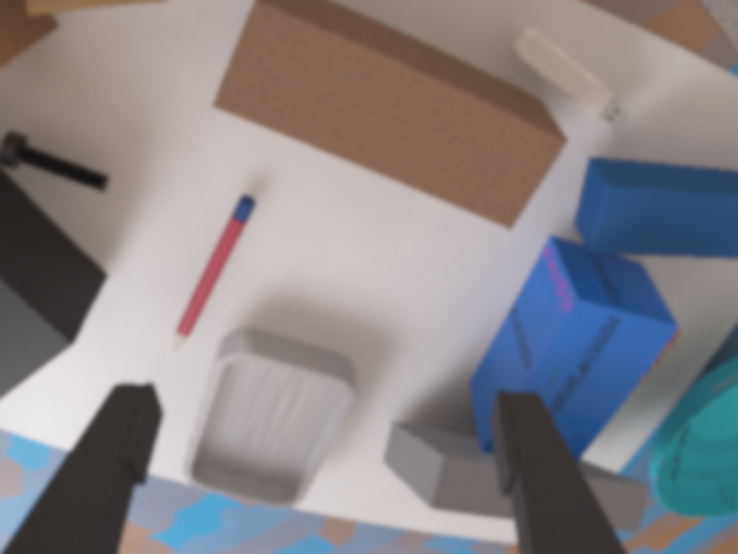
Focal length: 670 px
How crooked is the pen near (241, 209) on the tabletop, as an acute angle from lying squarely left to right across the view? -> 61°
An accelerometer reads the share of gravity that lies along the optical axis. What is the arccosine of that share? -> 35°
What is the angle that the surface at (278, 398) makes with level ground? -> 0°
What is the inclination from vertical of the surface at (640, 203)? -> 89°
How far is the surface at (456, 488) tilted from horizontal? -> 39°
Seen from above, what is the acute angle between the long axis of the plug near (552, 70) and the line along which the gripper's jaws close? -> 34°
